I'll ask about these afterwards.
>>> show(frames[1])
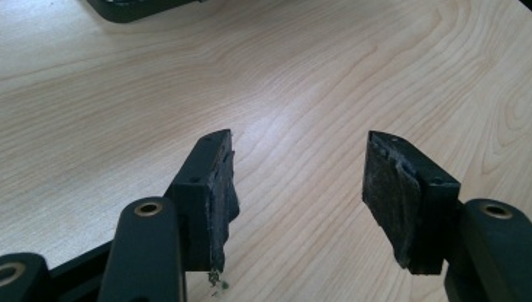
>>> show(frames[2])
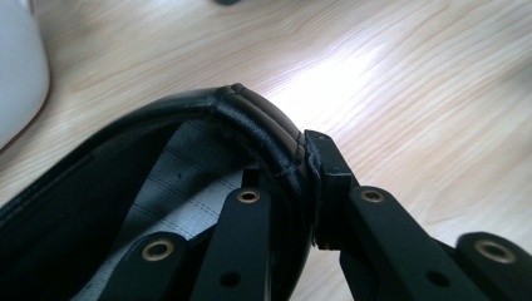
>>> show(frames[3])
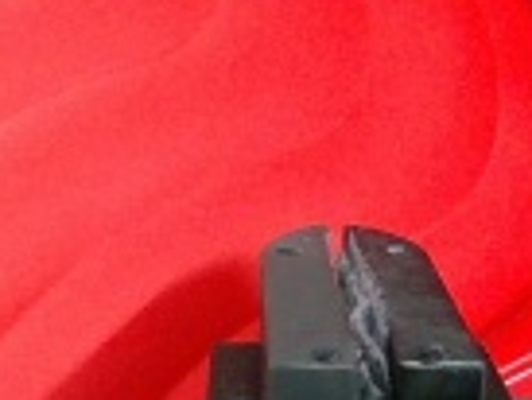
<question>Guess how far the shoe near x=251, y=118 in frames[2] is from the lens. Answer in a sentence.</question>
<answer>The range from the camera to the shoe near x=251, y=118 in frames[2] is 0.085 metres.</answer>
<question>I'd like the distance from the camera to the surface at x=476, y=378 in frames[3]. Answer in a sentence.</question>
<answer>Seen from the camera, the surface at x=476, y=378 in frames[3] lies at a depth of 0.078 metres.</answer>
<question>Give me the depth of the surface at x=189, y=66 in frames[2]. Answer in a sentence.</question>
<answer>The camera's distance to the surface at x=189, y=66 in frames[2] comes out to 0.208 metres.</answer>
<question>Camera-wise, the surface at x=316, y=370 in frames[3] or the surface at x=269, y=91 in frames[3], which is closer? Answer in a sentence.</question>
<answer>Of the surface at x=316, y=370 in frames[3] and the surface at x=269, y=91 in frames[3], nearest the camera position is the surface at x=316, y=370 in frames[3].</answer>
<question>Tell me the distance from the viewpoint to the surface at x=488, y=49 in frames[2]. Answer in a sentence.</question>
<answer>The z-distance from the camera to the surface at x=488, y=49 in frames[2] is 0.235 metres.</answer>
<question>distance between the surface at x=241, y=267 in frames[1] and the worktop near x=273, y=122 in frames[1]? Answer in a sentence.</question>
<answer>From the surface at x=241, y=267 in frames[1] to the worktop near x=273, y=122 in frames[1] it is 0.086 metres.</answer>
